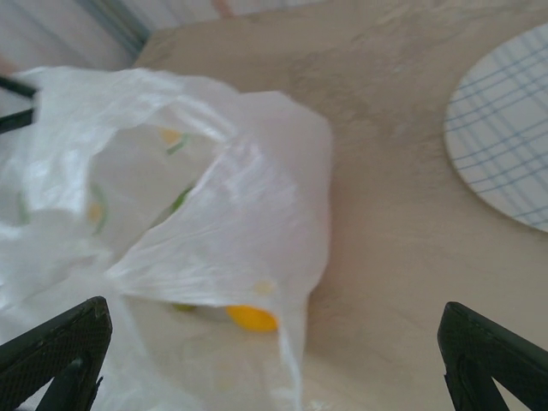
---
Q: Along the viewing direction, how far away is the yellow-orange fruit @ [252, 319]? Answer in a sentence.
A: Looking through the camera, the yellow-orange fruit @ [252, 319] is about 14.0 in away.
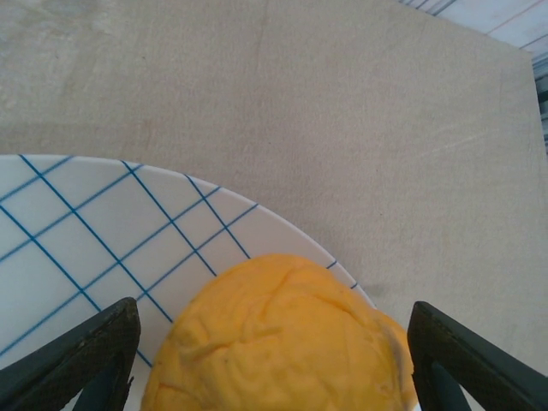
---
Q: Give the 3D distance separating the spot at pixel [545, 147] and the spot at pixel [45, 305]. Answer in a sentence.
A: A straight line from the spot at pixel [545, 147] to the spot at pixel [45, 305] would be 11.7 in long.
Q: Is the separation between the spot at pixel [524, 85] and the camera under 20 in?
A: Yes.
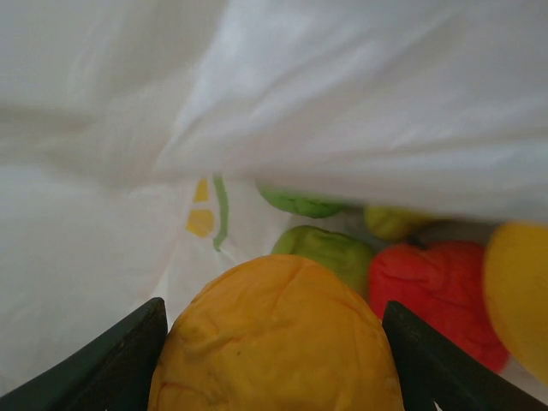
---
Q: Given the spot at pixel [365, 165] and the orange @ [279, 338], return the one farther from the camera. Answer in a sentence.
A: In this photo, of the spot at pixel [365, 165] and the orange @ [279, 338], the more distant one is the spot at pixel [365, 165].
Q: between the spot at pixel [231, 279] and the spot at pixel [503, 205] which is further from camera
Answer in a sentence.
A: Comparing the spot at pixel [503, 205] and the spot at pixel [231, 279], the more distant object is the spot at pixel [503, 205].
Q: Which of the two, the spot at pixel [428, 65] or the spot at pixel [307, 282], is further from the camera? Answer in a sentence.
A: For the spot at pixel [428, 65] versus the spot at pixel [307, 282], the deeper object is the spot at pixel [428, 65].
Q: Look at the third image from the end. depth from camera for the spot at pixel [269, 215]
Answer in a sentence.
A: The picture puts the spot at pixel [269, 215] at a depth of 8.2 in.
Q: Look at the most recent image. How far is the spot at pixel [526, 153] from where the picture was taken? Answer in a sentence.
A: In camera coordinates, the spot at pixel [526, 153] has a depth of 6.1 in.
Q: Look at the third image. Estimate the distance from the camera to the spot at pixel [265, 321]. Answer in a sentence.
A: Seen from the camera, the spot at pixel [265, 321] lies at a depth of 3.1 in.
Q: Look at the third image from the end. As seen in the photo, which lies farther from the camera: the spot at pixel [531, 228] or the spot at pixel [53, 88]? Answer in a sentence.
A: Ranking the spot at pixel [531, 228] and the spot at pixel [53, 88] by depth, the farther comes out as the spot at pixel [531, 228].
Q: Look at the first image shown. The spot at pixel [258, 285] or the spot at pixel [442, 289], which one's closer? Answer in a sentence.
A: Weighing the spot at pixel [442, 289] against the spot at pixel [258, 285] for camera distance, the nearer is the spot at pixel [258, 285].
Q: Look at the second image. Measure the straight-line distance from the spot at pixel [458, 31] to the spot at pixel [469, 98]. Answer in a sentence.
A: The segment joining the spot at pixel [458, 31] and the spot at pixel [469, 98] has a length of 1.7 in.
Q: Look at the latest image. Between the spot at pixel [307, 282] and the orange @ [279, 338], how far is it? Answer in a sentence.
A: Taking depth into account, the orange @ [279, 338] and the spot at pixel [307, 282] are 0.8 in apart.
